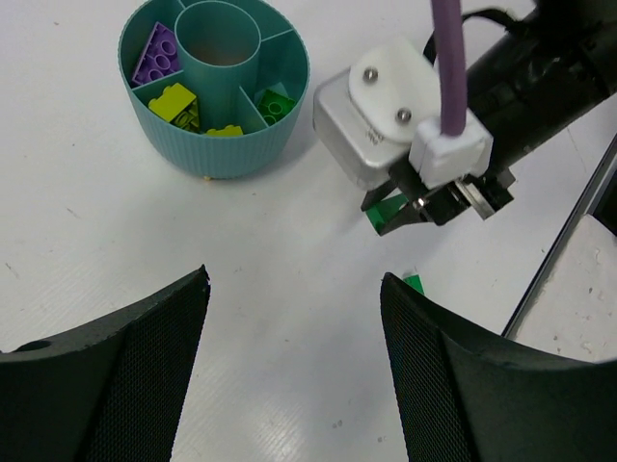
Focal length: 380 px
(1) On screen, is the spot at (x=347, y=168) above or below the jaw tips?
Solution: Above.
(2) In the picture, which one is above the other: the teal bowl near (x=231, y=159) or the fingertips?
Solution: The teal bowl near (x=231, y=159).
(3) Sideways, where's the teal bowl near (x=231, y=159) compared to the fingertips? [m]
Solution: 0.058m left.
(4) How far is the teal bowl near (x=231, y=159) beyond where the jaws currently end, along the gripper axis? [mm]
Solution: 161mm.
